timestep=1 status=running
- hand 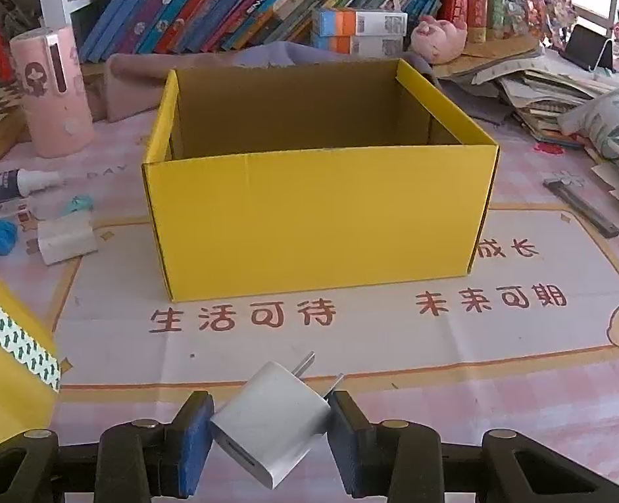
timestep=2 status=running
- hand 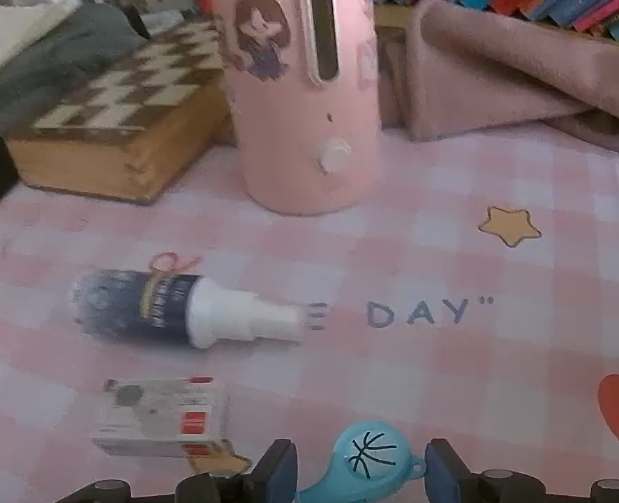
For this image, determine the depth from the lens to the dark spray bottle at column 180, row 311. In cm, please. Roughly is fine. 22
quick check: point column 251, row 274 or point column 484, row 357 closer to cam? point column 484, row 357
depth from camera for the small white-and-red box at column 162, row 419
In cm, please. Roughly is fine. 20
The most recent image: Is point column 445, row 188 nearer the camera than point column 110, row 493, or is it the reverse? point column 110, row 493
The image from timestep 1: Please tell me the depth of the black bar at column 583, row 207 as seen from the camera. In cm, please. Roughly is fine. 49
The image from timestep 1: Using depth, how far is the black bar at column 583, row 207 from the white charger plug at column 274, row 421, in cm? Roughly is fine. 49
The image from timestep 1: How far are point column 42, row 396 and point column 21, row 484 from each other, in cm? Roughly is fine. 7
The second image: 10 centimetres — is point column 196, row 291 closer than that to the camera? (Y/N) N
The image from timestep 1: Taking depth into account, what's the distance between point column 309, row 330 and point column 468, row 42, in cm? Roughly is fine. 65
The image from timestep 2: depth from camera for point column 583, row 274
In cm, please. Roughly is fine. 25
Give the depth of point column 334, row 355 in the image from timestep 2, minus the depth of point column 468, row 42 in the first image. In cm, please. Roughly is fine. -53
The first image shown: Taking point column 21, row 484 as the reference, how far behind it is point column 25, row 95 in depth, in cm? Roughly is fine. 45
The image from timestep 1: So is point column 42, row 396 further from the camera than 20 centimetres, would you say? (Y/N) N
